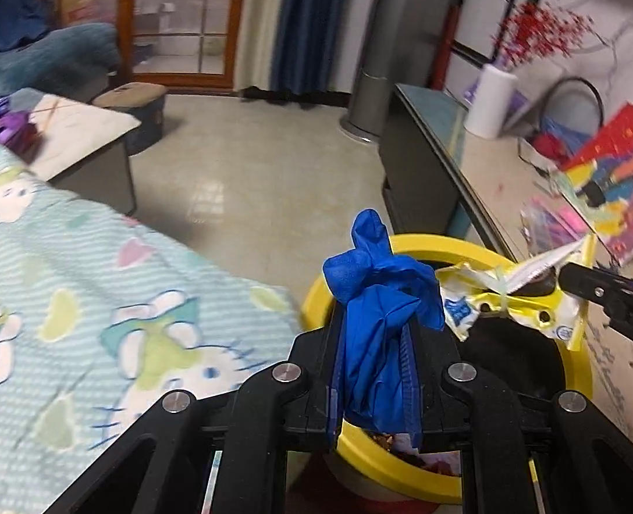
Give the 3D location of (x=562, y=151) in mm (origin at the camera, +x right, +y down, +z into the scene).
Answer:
(606, -254, 708)

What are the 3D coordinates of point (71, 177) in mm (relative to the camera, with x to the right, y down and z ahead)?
(-506, -141, 592)

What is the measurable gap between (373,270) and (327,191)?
124.5cm

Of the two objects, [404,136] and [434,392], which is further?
[404,136]

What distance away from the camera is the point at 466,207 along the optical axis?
0.643m

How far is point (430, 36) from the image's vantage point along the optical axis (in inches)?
54.89

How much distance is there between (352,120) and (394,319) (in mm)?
1766

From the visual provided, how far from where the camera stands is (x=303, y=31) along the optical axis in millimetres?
1536

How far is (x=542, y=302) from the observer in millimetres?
188

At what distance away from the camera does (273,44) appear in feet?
5.191

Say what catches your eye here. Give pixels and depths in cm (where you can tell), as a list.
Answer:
- Hello Kitty blanket (21, 286)
- crumpled blue glove (379, 298): 10.5 cm
- wrapper (498, 292): 20.1 cm
- yellow-rimmed trash bin (583, 362): 25.5 cm

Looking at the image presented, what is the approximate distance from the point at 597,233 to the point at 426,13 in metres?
1.306

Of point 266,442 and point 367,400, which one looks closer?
point 266,442

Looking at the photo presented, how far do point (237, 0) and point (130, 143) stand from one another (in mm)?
1092

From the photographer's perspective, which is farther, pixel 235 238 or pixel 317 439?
pixel 235 238

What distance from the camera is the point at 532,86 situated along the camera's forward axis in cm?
83.0

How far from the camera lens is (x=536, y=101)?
2.703 feet

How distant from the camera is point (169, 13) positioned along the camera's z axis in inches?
67.83
